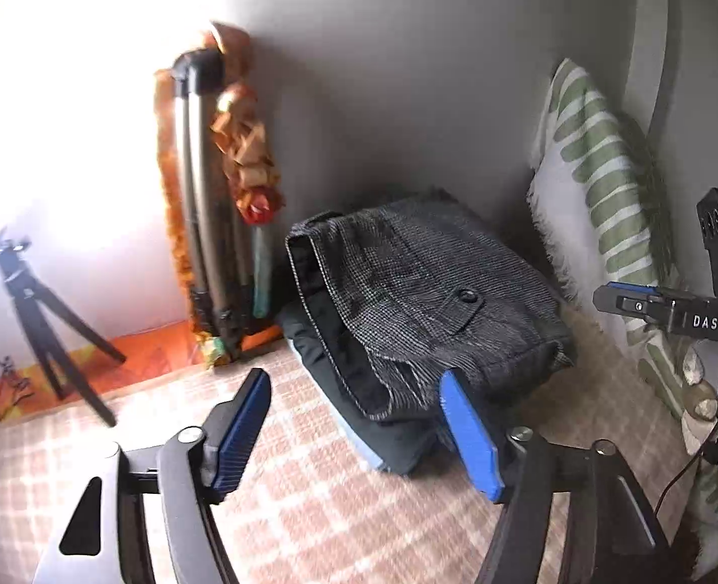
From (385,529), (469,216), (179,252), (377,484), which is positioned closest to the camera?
(385,529)

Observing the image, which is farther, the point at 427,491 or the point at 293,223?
the point at 293,223

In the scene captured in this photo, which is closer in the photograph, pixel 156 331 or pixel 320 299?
pixel 320 299

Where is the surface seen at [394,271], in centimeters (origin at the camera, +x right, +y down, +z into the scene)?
(3.1, -1.8, 27.0)

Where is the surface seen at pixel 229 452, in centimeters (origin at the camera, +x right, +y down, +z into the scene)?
(-3.4, 4.3, 7.0)

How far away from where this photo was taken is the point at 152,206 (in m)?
0.248

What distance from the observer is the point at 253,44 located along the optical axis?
0.658 feet

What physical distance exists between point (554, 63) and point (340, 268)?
54.4cm

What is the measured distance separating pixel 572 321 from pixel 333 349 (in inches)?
16.17

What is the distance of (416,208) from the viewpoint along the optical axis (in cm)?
32.5

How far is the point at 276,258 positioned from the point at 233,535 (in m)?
0.269

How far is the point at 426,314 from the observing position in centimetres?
24.3

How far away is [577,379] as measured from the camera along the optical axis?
1.086 feet

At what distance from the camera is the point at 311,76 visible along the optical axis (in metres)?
0.249

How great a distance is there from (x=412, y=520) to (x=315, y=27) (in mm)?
450

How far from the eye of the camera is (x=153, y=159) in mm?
222

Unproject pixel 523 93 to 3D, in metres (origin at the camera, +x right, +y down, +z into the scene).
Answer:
(0.268, -0.321, 0.377)

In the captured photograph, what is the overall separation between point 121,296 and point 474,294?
375 mm

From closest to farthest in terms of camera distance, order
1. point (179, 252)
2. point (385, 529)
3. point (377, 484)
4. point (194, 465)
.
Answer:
1. point (194, 465)
2. point (385, 529)
3. point (377, 484)
4. point (179, 252)

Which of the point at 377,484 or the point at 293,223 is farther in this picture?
the point at 293,223

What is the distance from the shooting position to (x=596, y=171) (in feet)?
1.277

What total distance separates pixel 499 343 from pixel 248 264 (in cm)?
23.9

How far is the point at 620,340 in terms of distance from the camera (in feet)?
1.332
